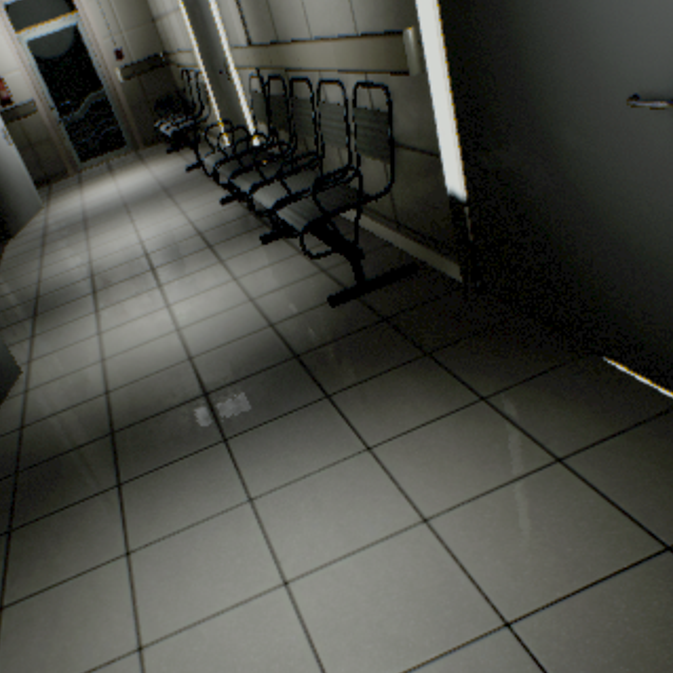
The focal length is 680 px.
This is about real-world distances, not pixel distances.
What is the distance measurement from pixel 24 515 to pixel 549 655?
226cm

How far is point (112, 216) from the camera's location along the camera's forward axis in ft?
25.9

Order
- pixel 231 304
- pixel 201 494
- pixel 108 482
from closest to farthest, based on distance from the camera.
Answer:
pixel 201 494, pixel 108 482, pixel 231 304

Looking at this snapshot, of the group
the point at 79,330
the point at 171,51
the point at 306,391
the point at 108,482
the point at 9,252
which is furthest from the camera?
the point at 171,51

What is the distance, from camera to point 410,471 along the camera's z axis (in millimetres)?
2411

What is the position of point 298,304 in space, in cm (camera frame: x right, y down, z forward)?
(-23, -16, 409)

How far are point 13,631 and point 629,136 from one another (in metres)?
2.56

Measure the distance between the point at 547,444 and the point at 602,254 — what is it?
70cm

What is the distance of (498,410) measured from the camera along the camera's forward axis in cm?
261

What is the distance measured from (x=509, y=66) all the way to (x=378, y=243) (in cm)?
203

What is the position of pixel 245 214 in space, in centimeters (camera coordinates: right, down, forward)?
(-83, -103, 629)

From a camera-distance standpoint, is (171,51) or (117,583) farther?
(171,51)

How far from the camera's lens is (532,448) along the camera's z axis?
2.36 meters

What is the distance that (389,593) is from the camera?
1913 mm

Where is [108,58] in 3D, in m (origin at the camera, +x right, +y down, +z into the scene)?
(-3.59, -4.20, 11.35)

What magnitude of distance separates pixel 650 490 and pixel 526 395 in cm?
69

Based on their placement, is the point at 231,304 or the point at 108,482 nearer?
the point at 108,482

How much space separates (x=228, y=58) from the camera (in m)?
7.00

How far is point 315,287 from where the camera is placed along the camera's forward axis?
4.25 m

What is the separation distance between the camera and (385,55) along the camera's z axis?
3.62m

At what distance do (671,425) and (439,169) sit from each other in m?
1.80

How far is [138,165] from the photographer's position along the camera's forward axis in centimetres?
1058

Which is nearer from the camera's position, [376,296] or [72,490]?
[72,490]
